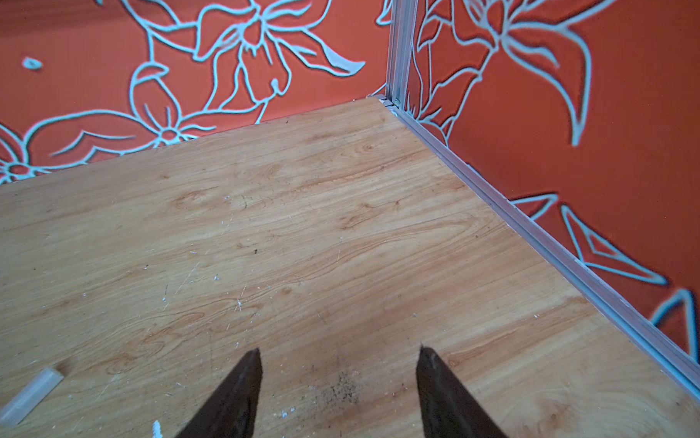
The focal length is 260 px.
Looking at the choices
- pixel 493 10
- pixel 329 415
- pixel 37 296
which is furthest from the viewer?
pixel 493 10

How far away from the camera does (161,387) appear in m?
0.209

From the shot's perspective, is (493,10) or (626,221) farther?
(493,10)

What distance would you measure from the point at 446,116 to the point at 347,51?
222mm

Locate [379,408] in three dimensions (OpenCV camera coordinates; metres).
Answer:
(0.022, 0.134, 0.199)

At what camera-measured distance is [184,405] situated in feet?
0.658

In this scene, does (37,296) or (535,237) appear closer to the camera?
(37,296)

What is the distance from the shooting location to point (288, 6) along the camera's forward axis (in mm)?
414

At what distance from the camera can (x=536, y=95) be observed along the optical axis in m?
0.322

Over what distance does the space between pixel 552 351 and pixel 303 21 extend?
1.747 ft

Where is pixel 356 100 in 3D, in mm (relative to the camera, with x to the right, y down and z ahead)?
(14, -244, 565)

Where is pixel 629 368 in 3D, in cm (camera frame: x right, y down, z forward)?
(22.0, 11.0, 21.6)

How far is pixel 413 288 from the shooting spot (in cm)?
26.2

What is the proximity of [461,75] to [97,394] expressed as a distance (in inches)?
22.07

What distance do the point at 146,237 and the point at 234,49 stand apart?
1.030 ft

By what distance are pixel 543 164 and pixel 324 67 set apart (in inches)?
15.61

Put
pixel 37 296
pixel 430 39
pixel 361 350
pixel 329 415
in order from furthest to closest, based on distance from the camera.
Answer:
pixel 430 39, pixel 37 296, pixel 361 350, pixel 329 415

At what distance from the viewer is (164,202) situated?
13.72 inches

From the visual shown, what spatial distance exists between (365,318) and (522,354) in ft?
0.430

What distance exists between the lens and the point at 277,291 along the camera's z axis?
261 millimetres

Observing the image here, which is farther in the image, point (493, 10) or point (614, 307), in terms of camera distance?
point (493, 10)

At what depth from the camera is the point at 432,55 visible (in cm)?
46.3

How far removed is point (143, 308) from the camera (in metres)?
0.252
